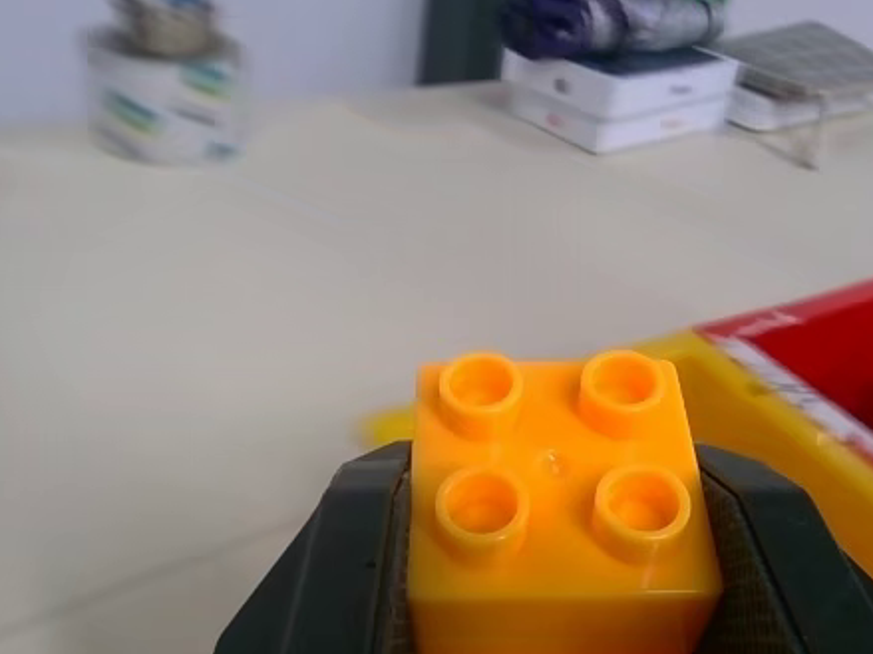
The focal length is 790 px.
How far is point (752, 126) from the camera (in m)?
0.669
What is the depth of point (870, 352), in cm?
29.6
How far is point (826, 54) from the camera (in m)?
0.723
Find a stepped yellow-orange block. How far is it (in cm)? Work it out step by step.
Position in the image: (559, 551)
Edges: (414, 510), (704, 510)
Size in pixels = 704 − 414 = 290 px
True size ≈ 3.1 cm
Distance = focal length × true size ÷ size in pixels = 790 × 3.1 ÷ 290 = 8.4 cm
